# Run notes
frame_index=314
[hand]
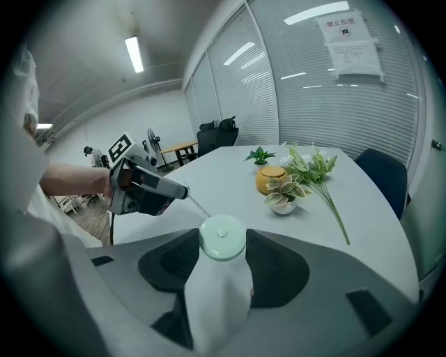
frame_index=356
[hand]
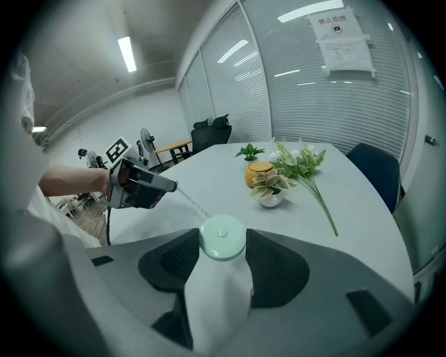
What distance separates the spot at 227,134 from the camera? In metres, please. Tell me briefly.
1.130 meters.
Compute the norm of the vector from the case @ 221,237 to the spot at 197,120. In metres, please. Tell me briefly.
Approximately 2.872 meters.
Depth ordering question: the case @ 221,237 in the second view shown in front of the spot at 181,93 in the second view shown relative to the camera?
Yes
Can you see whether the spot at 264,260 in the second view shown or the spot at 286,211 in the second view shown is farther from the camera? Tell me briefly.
the spot at 286,211 in the second view shown
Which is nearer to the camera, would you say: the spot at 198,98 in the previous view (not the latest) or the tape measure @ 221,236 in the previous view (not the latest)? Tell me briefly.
The tape measure @ 221,236 in the previous view (not the latest) sits closer.
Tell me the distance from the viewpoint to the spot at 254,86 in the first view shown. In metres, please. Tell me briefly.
0.899 meters, roughly.
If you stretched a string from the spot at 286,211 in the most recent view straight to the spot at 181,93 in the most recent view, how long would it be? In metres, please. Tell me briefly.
Straight line: 3.984 meters.
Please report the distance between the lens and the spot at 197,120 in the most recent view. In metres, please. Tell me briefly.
Looks like 2.454 meters.
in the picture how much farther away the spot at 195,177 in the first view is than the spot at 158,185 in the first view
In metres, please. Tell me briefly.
It's 0.338 meters farther away.
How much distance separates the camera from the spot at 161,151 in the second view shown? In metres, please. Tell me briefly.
Close to 1.846 meters.
